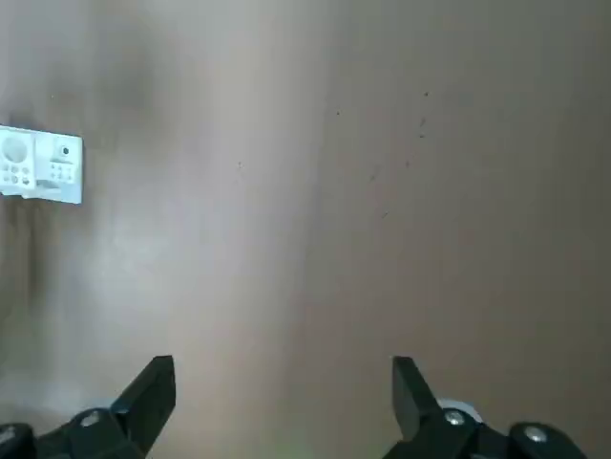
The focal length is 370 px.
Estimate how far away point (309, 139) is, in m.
0.52
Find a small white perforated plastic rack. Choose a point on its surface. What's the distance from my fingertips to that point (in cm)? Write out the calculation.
Where the fingertips would meet: at (286, 360), depth ≈ 15.6 cm
Small white perforated plastic rack: at (31, 153), depth ≈ 45.6 cm
Ahead = object depth - fingertip depth = 45.6 - 15.6 = 30.0 cm
Right of the fingertips ≈ -33.5 cm
Down from the fingertips ≈ -15.1 cm
Distance = sqrt(ahead^2 + right^2 + down^2) = sqrt(30.0^2 + (-33.5)^2 + (-15.1)^2) = 47.4 cm
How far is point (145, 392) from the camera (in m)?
0.11
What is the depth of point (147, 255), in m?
0.58
